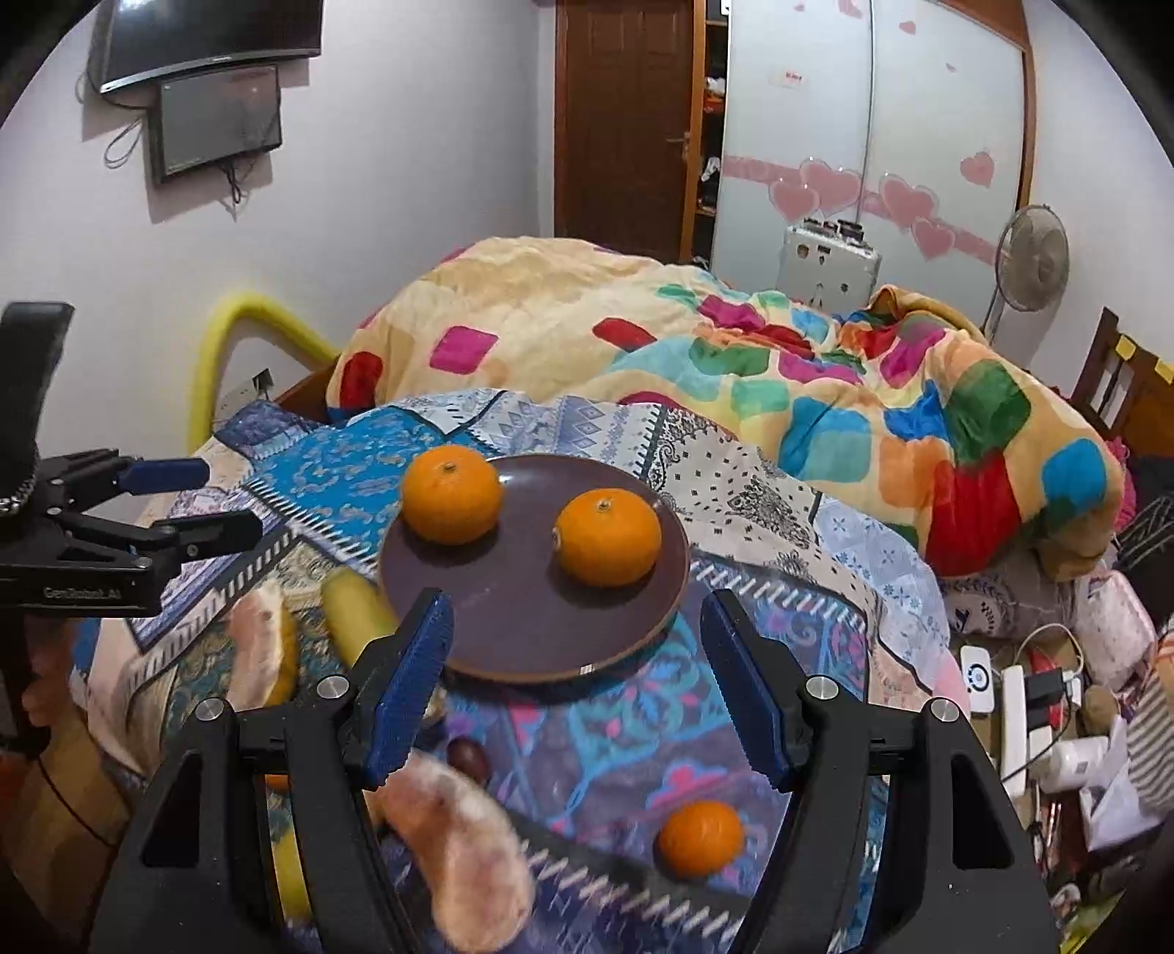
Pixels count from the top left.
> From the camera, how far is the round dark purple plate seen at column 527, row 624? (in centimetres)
24.9 cm or so.
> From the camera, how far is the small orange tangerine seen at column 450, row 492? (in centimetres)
26.5 cm or so.
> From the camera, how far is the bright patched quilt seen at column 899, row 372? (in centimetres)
63.0 cm or so.
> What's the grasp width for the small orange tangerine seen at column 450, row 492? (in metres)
roughly 0.065 m
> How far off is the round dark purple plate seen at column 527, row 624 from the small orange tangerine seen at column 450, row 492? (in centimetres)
Approximately 9.0 cm.
